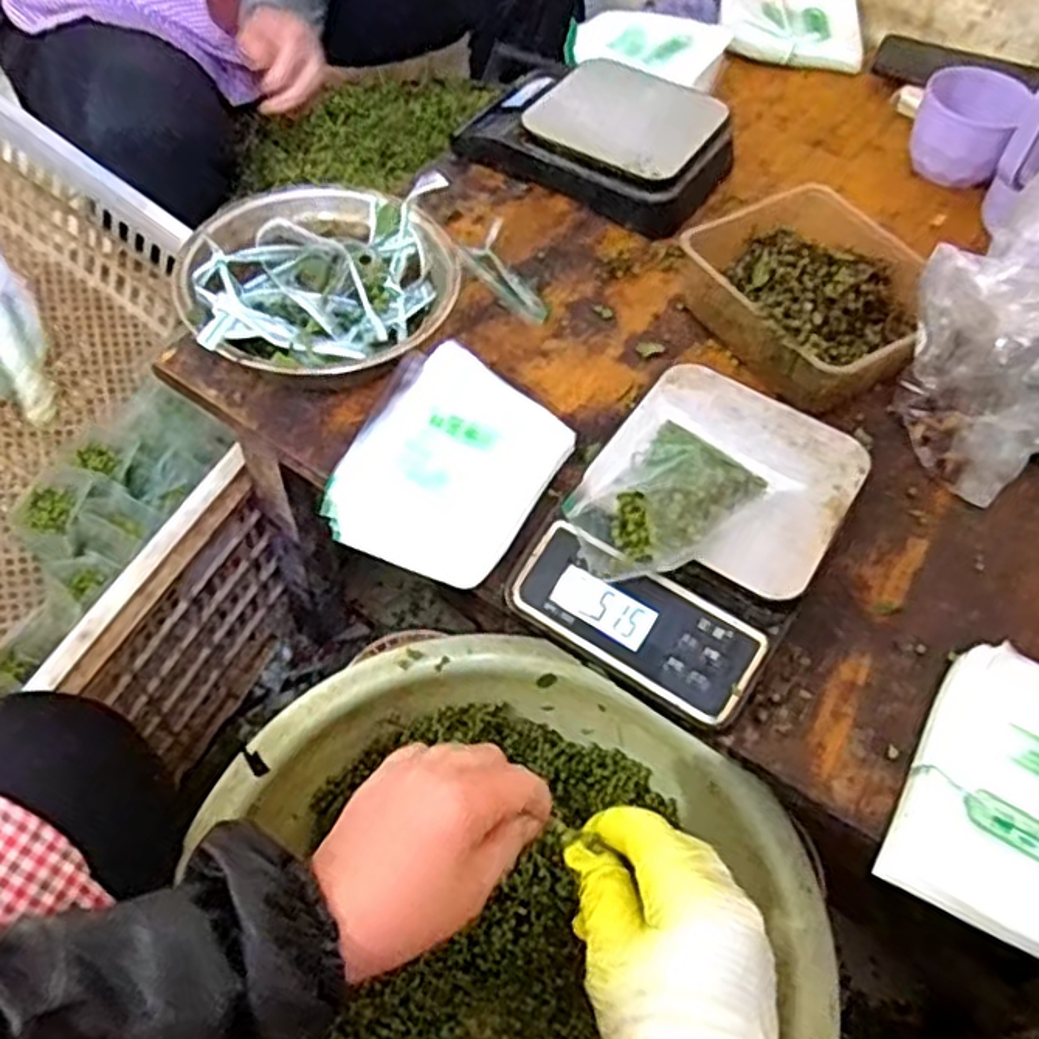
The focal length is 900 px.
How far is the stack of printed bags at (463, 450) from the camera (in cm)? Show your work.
Endpoints: (474, 355), (347, 547)
True size ~ 15.2 cm
Size in pixels = sqrt((474 - 347)**2 + (547 - 355)**2) = 230 px
Depth = focal length * true size / size in pixels = 900 * 15.2 / 230 = 59.5 cm
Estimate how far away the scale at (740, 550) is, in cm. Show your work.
Endpoints: (762, 394), (608, 671)
True size ~ 19.5 cm
Size in pixels = sqrt((762 - 608)**2 + (671 - 394)**2) = 317 px
Depth = focal length * true size / size in pixels = 900 * 19.5 / 317 = 55.4 cm
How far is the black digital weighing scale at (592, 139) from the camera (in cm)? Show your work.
Endpoints: (500, 98), (715, 190)
True size ~ 20.6 cm
Size in pixels = sqrt((715 - 500)**2 + (190 - 98)**2) = 234 px
Depth = focal length * true size / size in pixels = 900 * 20.6 / 234 = 79.2 cm
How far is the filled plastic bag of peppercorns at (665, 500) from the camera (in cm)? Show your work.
Endpoints: (584, 566), (728, 453)
True size ~ 10.4 cm
Size in pixels = sqrt((728 - 584)**2 + (566 - 453)**2) = 183 px
Depth = focal length * true size / size in pixels = 900 * 10.4 / 183 = 51.1 cm
